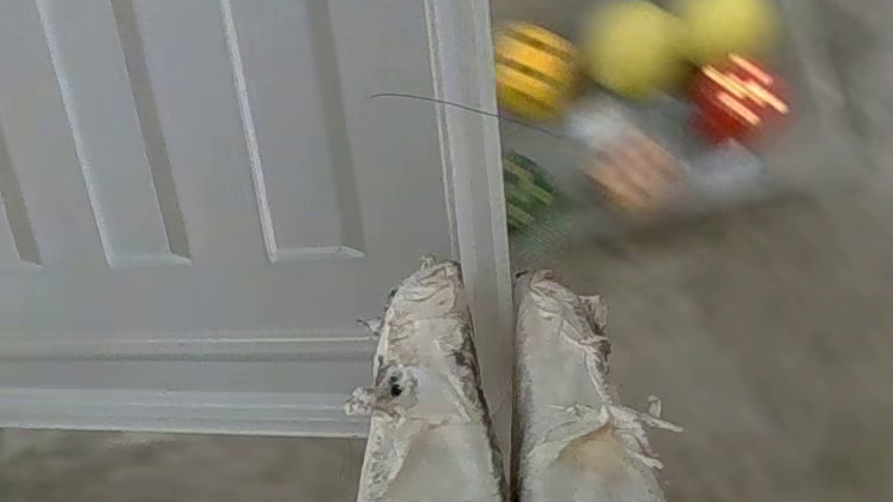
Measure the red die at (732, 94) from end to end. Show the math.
True size ≈ 5.8 cm
Edges: (719, 64), (750, 137)
Size in pixels = √((750 − 719)² + (137 − 64)²) = 79 px
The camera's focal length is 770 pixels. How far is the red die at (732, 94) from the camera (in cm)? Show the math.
Distance = focal length × true size / size in pixels = 770 × 5.8 / 79 = 56.5 cm
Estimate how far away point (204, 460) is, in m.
0.624
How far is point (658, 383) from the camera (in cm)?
60.2
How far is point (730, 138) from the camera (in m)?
0.571
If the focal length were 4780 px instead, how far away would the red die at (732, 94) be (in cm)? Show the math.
Distance = focal length × true size / size in pixels = 4780 × 5.8 / 79 = 350.9 cm
